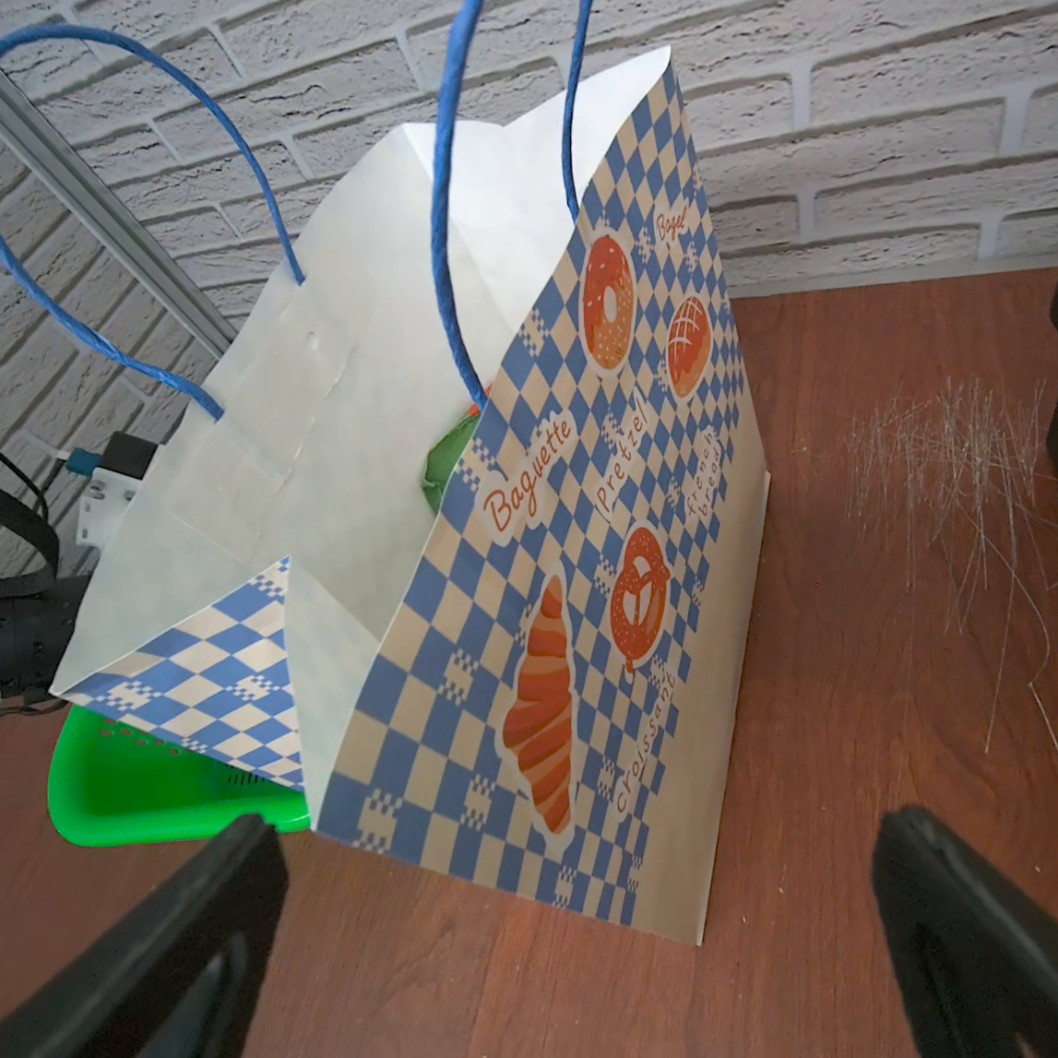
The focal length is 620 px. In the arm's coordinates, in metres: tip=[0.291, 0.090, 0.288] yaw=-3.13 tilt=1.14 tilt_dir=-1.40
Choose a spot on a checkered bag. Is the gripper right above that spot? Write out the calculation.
Checkered bag: pixel (475, 671)
Where the gripper would land: (777, 956)
Error right in the picture ≈ -0.044 m
Error up in the picture ≈ 0.047 m
Picture right, in the arm's axes = (cos(yaw), sin(yaw)) = (cos(-3.13), sin(-3.13)) = (-1.000, -0.012)
Picture up, in the arm's axes = (-sin(yaw), cos(yaw)) = (0.012, -1.000)
Move = error right * picture right + error up * picture up = -0.044 * (-1.000, -0.012) + 0.047 * (0.012, -1.000) = (0.045, -0.046) m
Goal = tip + move = (0.291, 0.090) + (0.045, -0.046) = (0.336, 0.044) m
Length of the move = sqrt(0.045^2 + (-0.046)^2) = 0.064 m
Lined up (within 0.02 m)? 0.064 >= 0.02, so no
